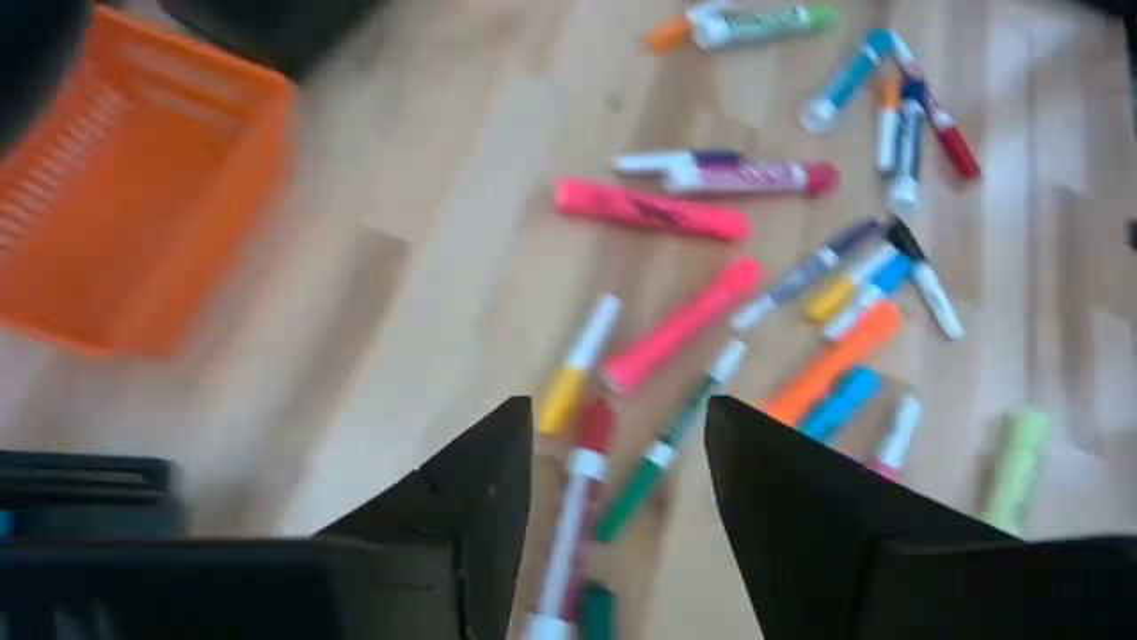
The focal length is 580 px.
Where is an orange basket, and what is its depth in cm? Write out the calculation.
Position in the image: (135, 196)
Opposite edges: (40, 334), (217, 51)
Size in pixels = √((217 − 40)² + (334 − 51)²) = 334 px
Actual size ≈ 15.8 cm
Distance from the camera = focal length × actual size ÷ size in pixels = 580 × 15.8 ÷ 334 = 27.4 cm
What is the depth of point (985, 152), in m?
0.437
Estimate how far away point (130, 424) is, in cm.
26.3
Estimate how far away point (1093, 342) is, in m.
0.392
